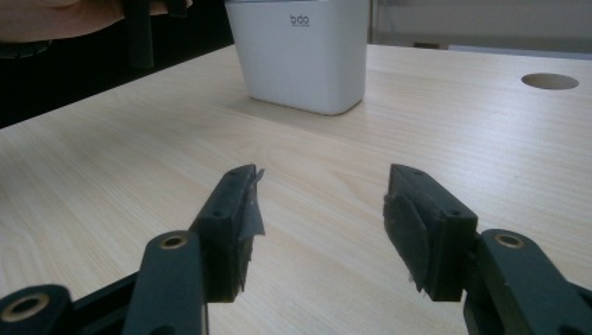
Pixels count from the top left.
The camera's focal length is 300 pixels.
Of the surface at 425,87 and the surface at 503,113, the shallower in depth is the surface at 503,113.
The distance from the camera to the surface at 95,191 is 26.0cm.
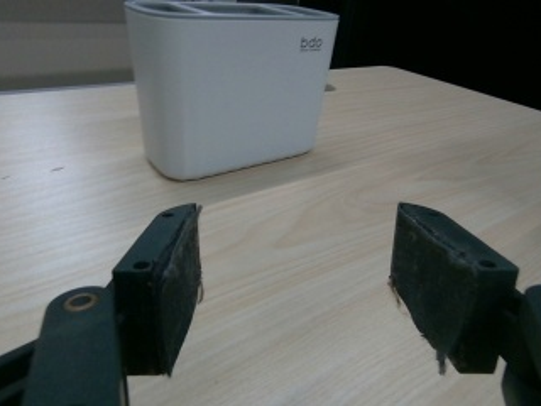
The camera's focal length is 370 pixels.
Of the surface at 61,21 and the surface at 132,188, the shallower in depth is the surface at 132,188.
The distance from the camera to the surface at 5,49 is 124.9cm.
